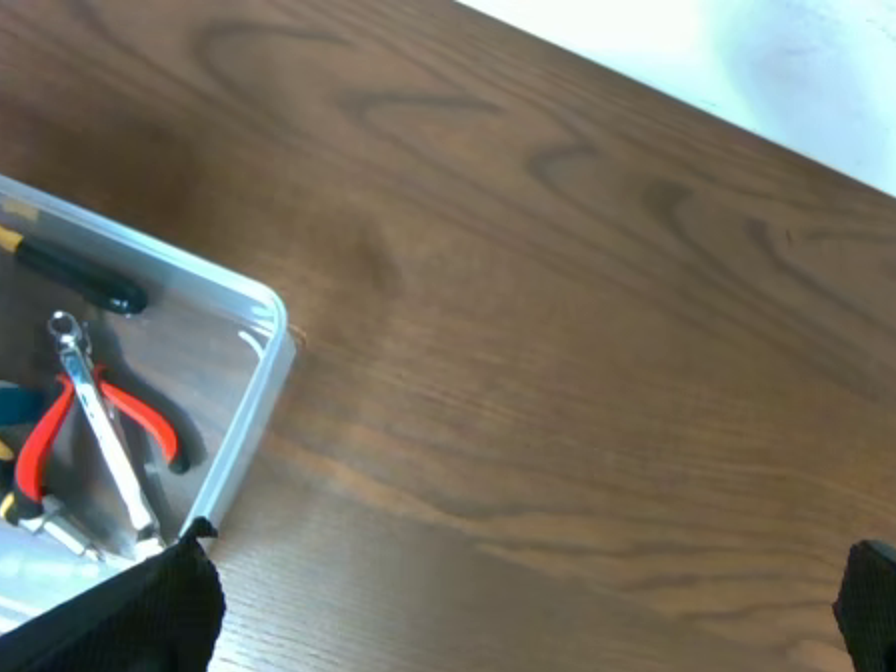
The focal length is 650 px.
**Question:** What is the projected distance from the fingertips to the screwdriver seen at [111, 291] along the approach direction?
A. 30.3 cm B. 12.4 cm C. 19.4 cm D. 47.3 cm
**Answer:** A. 30.3 cm

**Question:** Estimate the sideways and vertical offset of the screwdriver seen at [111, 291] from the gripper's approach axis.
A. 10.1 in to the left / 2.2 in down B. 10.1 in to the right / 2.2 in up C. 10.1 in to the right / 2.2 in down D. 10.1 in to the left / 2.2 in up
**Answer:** A. 10.1 in to the left / 2.2 in down

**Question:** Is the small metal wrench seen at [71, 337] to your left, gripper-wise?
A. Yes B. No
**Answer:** A. Yes

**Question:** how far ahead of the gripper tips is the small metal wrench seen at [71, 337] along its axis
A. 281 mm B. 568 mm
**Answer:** A. 281 mm

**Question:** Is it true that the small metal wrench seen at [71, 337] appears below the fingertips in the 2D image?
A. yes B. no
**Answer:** B. no

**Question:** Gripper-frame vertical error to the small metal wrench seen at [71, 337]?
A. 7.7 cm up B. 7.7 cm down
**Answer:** B. 7.7 cm down

